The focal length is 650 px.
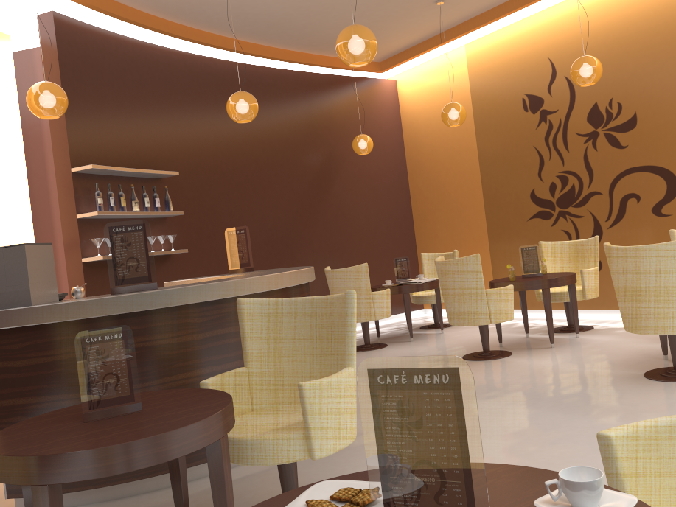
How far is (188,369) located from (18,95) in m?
5.05

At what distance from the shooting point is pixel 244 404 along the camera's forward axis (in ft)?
10.6

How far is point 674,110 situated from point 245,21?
16.0 feet

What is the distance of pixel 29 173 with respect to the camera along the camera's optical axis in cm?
726

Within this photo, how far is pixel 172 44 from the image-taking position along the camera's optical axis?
7.83m

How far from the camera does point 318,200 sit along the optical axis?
9.34 metres

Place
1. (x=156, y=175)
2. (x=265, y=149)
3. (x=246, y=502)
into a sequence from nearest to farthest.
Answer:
1. (x=246, y=502)
2. (x=156, y=175)
3. (x=265, y=149)

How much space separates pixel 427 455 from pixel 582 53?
7680mm

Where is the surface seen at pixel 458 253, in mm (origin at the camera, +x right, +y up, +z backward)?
(1617, -4, -8766)

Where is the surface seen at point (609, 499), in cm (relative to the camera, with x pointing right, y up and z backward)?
(49, -45, -118)

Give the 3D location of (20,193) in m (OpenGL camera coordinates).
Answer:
(-3.21, 0.61, -6.67)

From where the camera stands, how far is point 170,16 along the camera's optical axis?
7.27m

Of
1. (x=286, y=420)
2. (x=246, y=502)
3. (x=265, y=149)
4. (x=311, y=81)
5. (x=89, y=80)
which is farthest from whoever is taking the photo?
(x=311, y=81)

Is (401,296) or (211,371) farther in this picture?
(401,296)

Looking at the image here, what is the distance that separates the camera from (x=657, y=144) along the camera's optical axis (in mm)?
7077

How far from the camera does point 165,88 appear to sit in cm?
760

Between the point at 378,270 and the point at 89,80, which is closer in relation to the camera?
the point at 89,80

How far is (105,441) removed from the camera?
2133 mm

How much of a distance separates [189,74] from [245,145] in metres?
1.15

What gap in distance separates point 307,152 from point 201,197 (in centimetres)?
199

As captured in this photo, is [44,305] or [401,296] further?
[401,296]

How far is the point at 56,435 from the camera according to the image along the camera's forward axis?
2302 mm

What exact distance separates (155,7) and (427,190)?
4.86m
